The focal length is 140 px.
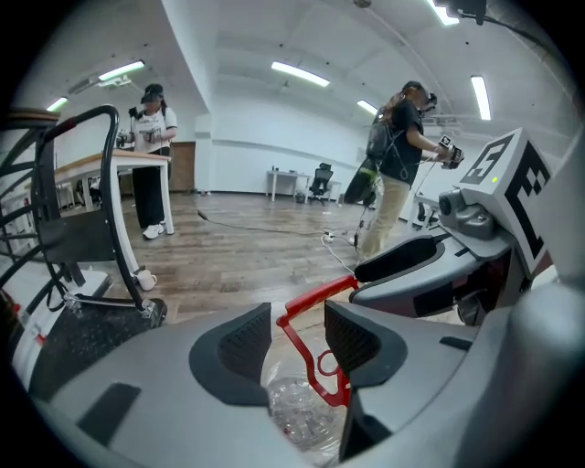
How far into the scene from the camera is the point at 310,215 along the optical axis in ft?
8.339

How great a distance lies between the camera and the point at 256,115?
2.960 metres

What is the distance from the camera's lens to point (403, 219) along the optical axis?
12.997 feet

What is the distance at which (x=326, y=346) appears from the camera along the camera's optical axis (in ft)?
1.669

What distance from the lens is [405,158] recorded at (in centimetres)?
70.7

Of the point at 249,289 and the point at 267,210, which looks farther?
the point at 267,210

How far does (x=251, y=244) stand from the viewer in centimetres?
122.9

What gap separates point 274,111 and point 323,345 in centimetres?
470.9

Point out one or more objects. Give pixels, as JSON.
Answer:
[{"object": "water jug", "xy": [296, 416]}]

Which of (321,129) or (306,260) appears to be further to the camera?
(321,129)

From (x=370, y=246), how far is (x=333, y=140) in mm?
4388

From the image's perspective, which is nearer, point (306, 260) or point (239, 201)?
point (306, 260)

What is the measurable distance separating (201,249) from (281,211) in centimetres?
167.2

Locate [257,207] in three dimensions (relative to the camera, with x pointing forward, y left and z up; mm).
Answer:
(2592, 795, 533)

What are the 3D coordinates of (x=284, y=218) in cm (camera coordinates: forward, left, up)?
(210.4, 20.9, 23.9)

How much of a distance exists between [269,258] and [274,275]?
8.31 inches

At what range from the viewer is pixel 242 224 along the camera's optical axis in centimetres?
164.2

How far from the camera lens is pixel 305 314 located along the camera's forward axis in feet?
2.153
